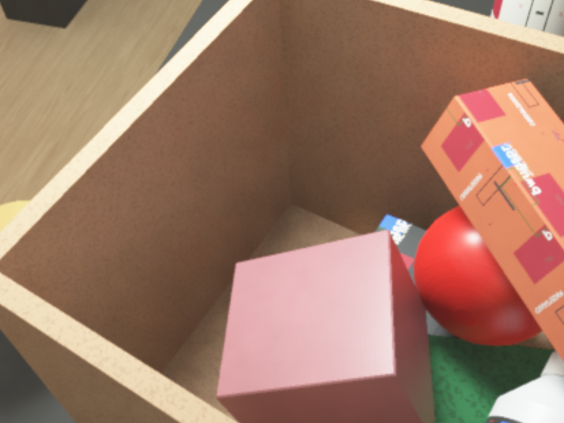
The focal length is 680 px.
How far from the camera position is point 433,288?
0.369m

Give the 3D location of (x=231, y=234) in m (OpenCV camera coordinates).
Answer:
(-0.038, 0.017, 0.498)

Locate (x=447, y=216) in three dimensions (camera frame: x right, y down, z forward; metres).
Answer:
(0.088, 0.003, 0.380)

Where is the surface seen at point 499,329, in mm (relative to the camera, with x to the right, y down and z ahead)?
(109, 60, 359)

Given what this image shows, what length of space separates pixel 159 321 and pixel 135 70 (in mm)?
1621

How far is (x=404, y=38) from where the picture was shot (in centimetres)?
39.4

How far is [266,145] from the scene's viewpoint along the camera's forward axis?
1.609ft

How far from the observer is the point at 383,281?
327mm

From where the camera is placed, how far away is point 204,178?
42.8 cm

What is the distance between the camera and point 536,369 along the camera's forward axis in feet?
1.336

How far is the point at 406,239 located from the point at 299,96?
12.1cm

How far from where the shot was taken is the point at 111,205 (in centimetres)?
35.1

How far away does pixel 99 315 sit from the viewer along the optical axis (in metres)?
0.382

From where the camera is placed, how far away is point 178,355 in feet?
1.630
